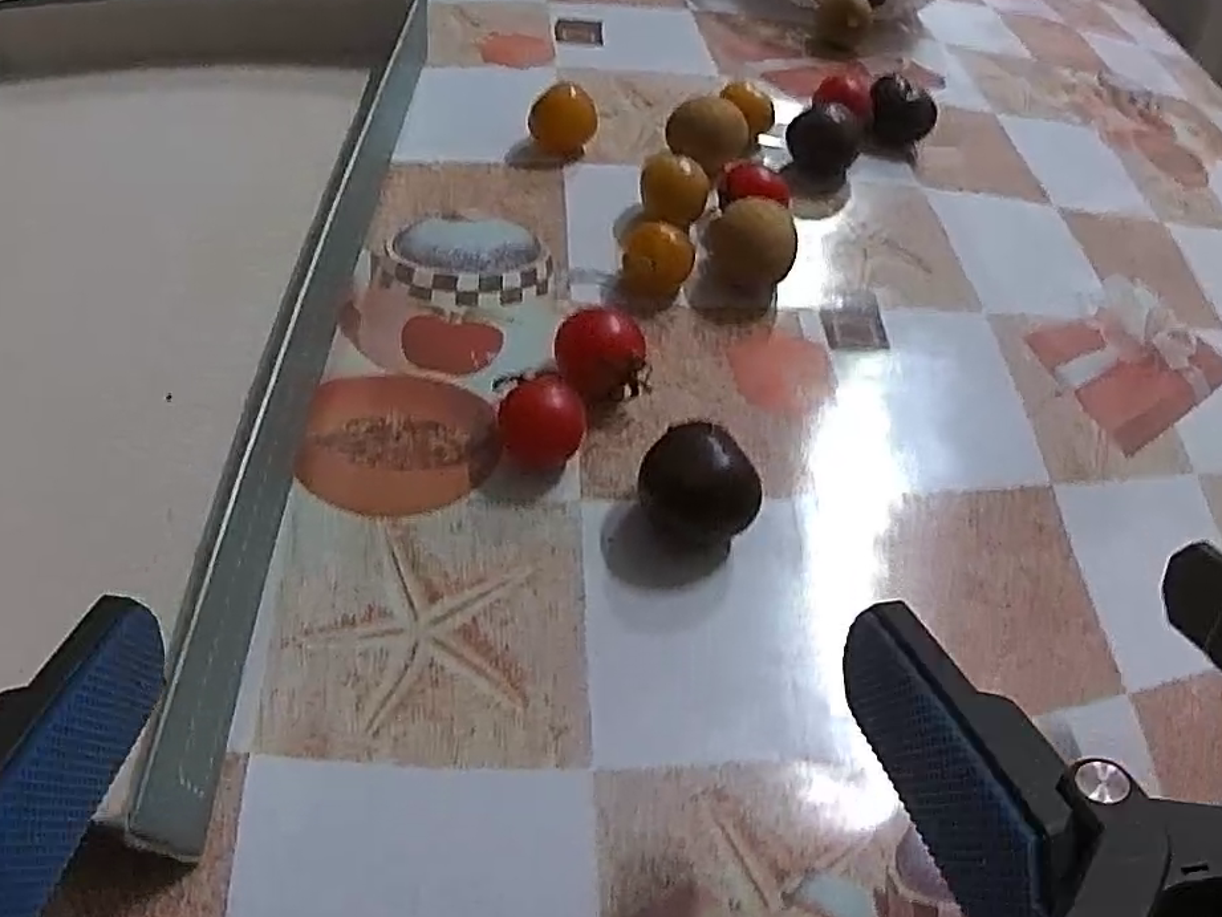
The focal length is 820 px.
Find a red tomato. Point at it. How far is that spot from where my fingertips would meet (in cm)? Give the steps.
Where the fingertips would meet: pixel (497, 583), depth ≈ 13.1 cm
Red tomato: pixel (597, 345), depth ≈ 19.1 cm
Forward = object depth − fingertip depth = 19.1 − 13.1 = 6.0 cm
Right of the fingertips ≈ 2.3 cm
Down from the fingertips ≈ -4.0 cm
Straight-line distance = √(forward² + right² + down²) = √(6.0² + 2.3² + (-4.0)²) = 7.6 cm
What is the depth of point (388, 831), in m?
0.13
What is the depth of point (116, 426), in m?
0.19
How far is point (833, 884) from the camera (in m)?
0.12
